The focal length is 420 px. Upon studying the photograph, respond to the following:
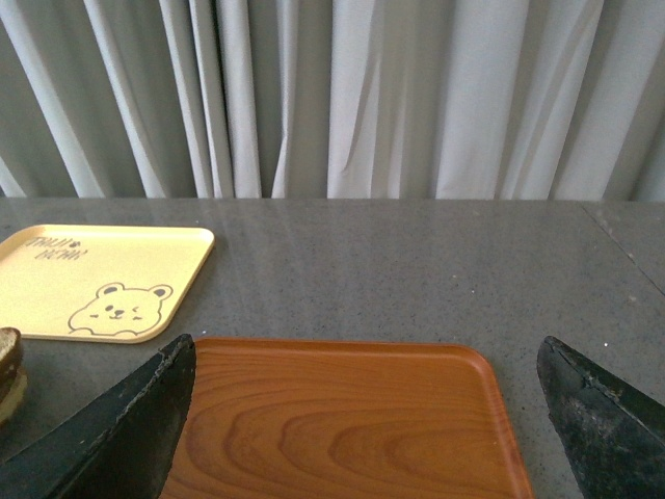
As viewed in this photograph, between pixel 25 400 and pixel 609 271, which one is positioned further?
pixel 609 271

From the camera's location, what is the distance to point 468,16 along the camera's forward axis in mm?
535

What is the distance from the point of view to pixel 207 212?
670mm

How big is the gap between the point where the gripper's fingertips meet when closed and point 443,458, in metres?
0.27

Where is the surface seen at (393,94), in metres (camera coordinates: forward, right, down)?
(0.601, 0.088, -0.233)

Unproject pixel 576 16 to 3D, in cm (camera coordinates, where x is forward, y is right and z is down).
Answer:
(51.0, 30.3, -29.6)

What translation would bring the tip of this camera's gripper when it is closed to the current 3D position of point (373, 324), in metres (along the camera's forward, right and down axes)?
(0.347, 0.036, 0.054)

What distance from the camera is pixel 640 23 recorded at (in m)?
0.52

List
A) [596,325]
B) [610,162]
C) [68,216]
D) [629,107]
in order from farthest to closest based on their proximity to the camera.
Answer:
[68,216] > [610,162] > [629,107] > [596,325]

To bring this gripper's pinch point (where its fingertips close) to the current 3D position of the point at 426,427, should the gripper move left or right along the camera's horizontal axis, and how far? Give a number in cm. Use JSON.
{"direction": "right", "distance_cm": 7.0}

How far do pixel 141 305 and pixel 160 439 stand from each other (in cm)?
44.1

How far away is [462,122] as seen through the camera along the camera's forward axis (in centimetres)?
60.9

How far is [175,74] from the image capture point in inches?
23.65

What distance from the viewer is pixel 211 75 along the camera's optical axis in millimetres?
599

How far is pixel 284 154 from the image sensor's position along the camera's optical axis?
665mm

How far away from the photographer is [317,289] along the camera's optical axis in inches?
19.67

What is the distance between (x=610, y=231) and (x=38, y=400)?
2.401ft

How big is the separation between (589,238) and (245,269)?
483 mm

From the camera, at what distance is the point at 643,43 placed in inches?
21.00

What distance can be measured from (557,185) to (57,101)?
0.80 meters

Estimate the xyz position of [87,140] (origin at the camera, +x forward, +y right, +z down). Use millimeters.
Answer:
(680, -406, -188)

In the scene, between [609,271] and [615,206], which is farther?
[615,206]

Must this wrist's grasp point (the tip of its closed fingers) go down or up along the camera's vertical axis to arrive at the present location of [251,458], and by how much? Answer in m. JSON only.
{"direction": "down", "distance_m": 0.138}

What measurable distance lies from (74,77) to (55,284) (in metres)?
0.34

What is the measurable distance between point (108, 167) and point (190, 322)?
1.394ft

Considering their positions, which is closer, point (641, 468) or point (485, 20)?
point (641, 468)

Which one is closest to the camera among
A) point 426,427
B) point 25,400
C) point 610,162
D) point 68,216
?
point 426,427
